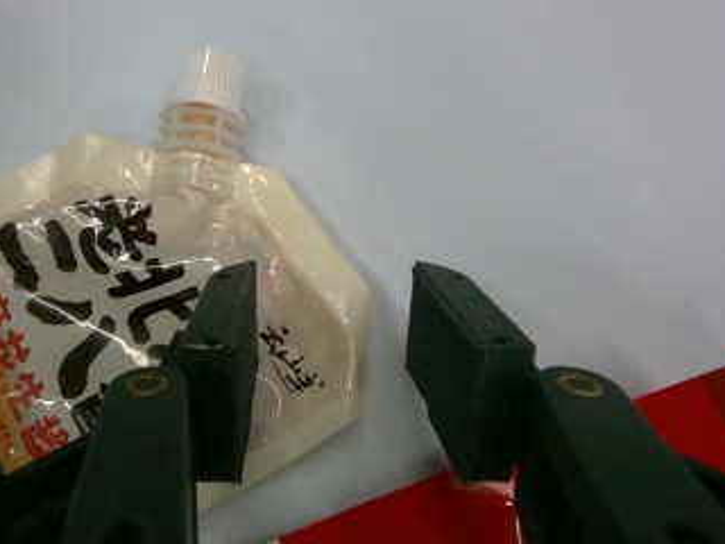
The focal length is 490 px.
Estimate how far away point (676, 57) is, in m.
0.148
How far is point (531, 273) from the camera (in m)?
0.122
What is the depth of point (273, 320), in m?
0.110
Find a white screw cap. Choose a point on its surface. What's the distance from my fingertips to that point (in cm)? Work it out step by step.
Where the fingertips would meet: at (332, 300), depth: about 11.2 cm
White screw cap: at (211, 66), depth: about 12.1 cm
Forward = object depth - fingertip depth = 12.1 - 11.2 = 0.9 cm
Right of the fingertips: about -2.9 cm
Down from the fingertips: about -5.7 cm
Distance = sqrt(forward^2 + right^2 + down^2) = sqrt(0.9^2 + (-2.9)^2 + (-5.7)^2) = 6.5 cm
